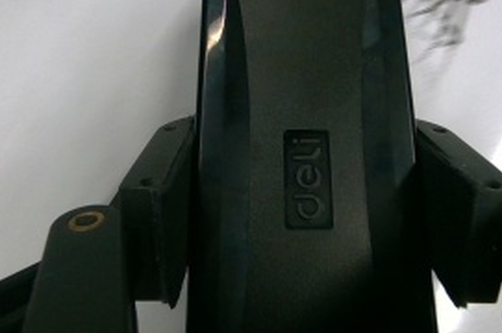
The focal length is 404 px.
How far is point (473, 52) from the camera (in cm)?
12.5
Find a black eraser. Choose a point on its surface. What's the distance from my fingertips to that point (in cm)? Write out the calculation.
Where the fingertips would meet: pixel (299, 148), depth ≈ 11.4 cm
Black eraser: pixel (302, 130), depth ≈ 8.0 cm
Forward = object depth − fingertip depth = 8.0 − 11.4 = -3.4 cm
Right of the fingertips ≈ -0.2 cm
Down from the fingertips ≈ -0.6 cm
Distance = √(forward² + right² + down²) = √((-3.4)² + (-0.2)² + (-0.6)²) = 3.5 cm
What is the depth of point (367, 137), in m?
0.08
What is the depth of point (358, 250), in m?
0.07
